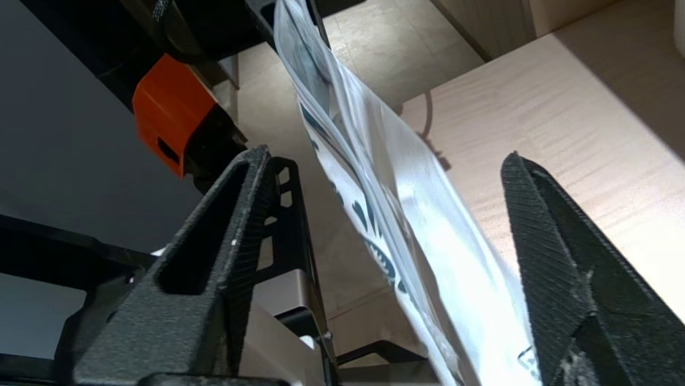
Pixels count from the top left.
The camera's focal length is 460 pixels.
direct distance the spot at pixel (278, 372)–the spot at pixel (26, 280) (cm) ... 20.6
the spot at pixel (396, 72) depth estimate (cm) ... 198.8
the spot at pixel (278, 372) z distance from camera (cm) ... 39.9
distance camera to the spot at pixel (605, 60) (cm) ... 41.6
nearer item, the spot at pixel (351, 306) vs the spot at pixel (7, 310) ... spot at pixel (7, 310)
distance from camera to the spot at pixel (611, 41) (cm) ... 42.7
lens-to-spot at pixel (26, 280) distance (cm) ... 28.0
distance the spot at pixel (7, 310) to the spot at pixel (605, 60) (cm) ... 49.5
